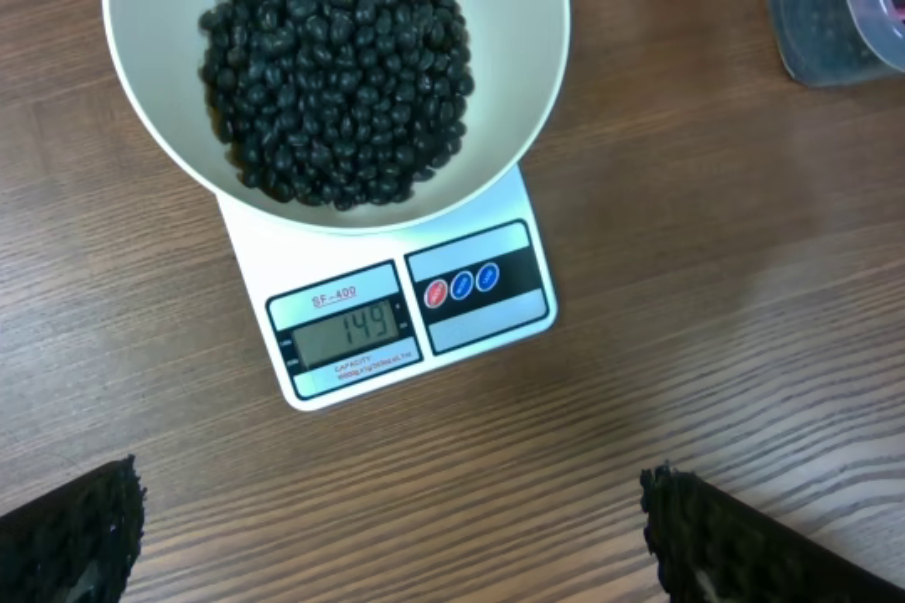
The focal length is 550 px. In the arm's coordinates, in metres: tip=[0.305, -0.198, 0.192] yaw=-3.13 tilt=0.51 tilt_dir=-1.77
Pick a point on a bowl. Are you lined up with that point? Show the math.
Bowl: pixel (158, 84)
Spot straight below the gripper: (363, 381)
Error right in the picture ≈ -0.083 m
Error up in the picture ≈ 0.121 m
Picture right, in the arm's axes = (cos(yaw), sin(yaw)) = (cos(-3.13), sin(-3.13)) = (-1.000, -0.012)
Picture up, in the arm's axes = (-sin(yaw), cos(yaw)) = (0.012, -1.000)
Move = error right × picture right + error up × picture up = -0.083 × (-1.000, -0.012) + 0.121 × (0.012, -1.000) = (0.084, -0.120) m
New position = tip + move = (0.305, -0.198) + (0.084, -0.120) = (0.389, -0.318) m
Length of the move = √(0.084² + (-0.120)²) = 0.146 m
Lined up (within 0.02 m)? 0.146 ≥ 0.02, so no
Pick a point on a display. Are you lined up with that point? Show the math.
Display: pixel (356, 327)
Spot straight below the gripper: (363, 381)
Error right in the picture ≈ -0.005 m
Error up in the picture ≈ 0.028 m
Picture right, in the arm's axes = (cos(yaw), sin(yaw)) = (cos(-3.13), sin(-3.13)) = (-1.000, -0.012)
Picture up, in the arm's axes = (-sin(yaw), cos(yaw)) = (0.012, -1.000)
Move = error right × picture right + error up × picture up = -0.005 × (-1.000, -0.012) + 0.028 × (0.012, -1.000) = (0.005, -0.028) m
New position = tip + move = (0.305, -0.198) + (0.005, -0.028) = (0.310, -0.226) m
Length of the move = √(0.005² + (-0.028)²) = 0.028 m
Lined up (within 0.02 m)? 0.028 ≥ 0.02, so no
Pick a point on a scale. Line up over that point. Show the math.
Scale: pixel (530, 226)
Spot straight below the gripper: (363, 381)
Error right in the picture ≈ 0.087 m
Error up in the picture ≈ 0.082 m
Picture right, in the arm's axes = (cos(yaw), sin(yaw)) = (cos(-3.13), sin(-3.13)) = (-1.000, -0.012)
Picture up, in the arm's axes = (-sin(yaw), cos(yaw)) = (0.012, -1.000)
Move = error right × picture right + error up × picture up = 0.087 × (-1.000, -0.012) + 0.082 × (0.012, -1.000) = (-0.086, -0.083) m
New position = tip + move = (0.305, -0.198) + (-0.086, -0.083) = (0.219, -0.281) m
Length of the move = √((-0.086)² + (-0.083)²) = 0.120 m
Lined up before moving (within 0.02 m)? 0.120 ≥ 0.02, so no
